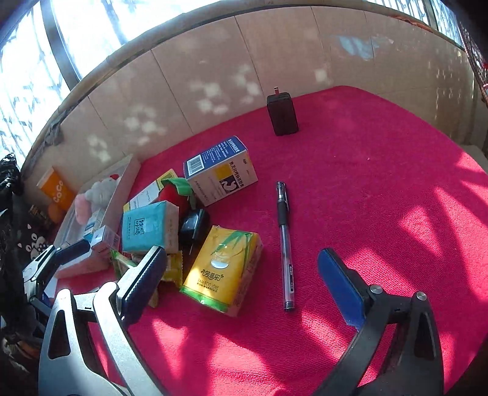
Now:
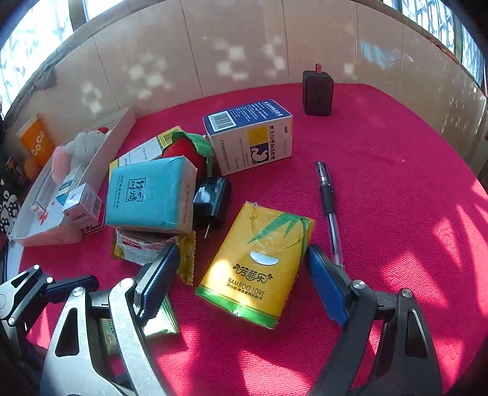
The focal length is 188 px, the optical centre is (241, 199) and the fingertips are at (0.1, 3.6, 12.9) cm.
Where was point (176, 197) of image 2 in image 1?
[162, 229]
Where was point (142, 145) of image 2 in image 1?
[146, 188]
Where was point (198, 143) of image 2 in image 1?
[180, 186]
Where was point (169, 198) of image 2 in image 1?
[158, 230]
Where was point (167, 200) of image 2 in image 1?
[158, 231]
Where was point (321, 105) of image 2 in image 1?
[286, 125]
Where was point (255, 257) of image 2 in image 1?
[214, 263]
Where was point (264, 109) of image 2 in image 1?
[227, 147]
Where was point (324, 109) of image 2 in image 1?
[290, 127]
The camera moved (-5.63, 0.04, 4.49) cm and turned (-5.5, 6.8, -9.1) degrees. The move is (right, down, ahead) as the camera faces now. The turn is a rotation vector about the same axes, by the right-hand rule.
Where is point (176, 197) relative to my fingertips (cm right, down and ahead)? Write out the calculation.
Same point in image 1: (162, 229)
Lens distortion: too large to triangulate
Estimated depth ≈ 11.4 cm
Right of the camera ≈ -4.1 cm
Down from the camera ≈ -0.1 cm
Offset = (right, down, depth) - fingertips = (-4.1, -0.1, 11.4) - (0.1, 3.6, 12.9) = (-4.2, -3.7, -1.5) cm
Between the fingers? no
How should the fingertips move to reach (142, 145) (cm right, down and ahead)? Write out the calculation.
Same point in image 1: (146, 188)
Lens distortion: significant, but it mostly cancels in the depth
With the camera's turn undone = (146, 188) rotated by (5.5, -6.8, 9.1) degrees = (119, 150)
Shift in x = 119 - 142 = -23 px
Pixels from centre = 119 - 241 = -122 px
Depth = (focal length · move right - pixels from centre · move ahead) / shift = (188 · (-5.63) - (-122) · 4.49) / (-23) = (-1058.44 - (-547.78)) / (-23) = -510.66 / (-23) = 22.2 cm
Right of the camera ≈ -13.3 cm
Down from the camera ≈ -7.3 cm
Offset = (right, down, depth) - fingertips = (-13.3, -7.3, 22.2) - (0.1, 3.6, 12.9) = (-13.4, -10.9, 9.3) cm
Between the fingers? no
